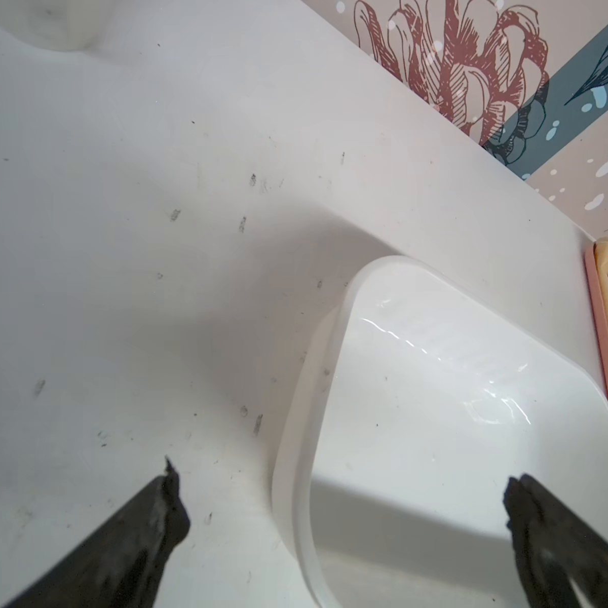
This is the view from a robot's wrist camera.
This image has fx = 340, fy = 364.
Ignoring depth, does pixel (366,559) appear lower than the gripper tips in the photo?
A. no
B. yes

B

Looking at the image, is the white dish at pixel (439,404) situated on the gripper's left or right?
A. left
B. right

B

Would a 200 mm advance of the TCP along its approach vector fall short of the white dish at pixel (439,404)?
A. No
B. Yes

A

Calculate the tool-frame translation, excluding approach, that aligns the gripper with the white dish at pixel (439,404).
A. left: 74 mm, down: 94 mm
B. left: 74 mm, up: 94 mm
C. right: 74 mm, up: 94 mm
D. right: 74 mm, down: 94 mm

D

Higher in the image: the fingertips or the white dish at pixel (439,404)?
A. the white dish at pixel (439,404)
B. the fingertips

A

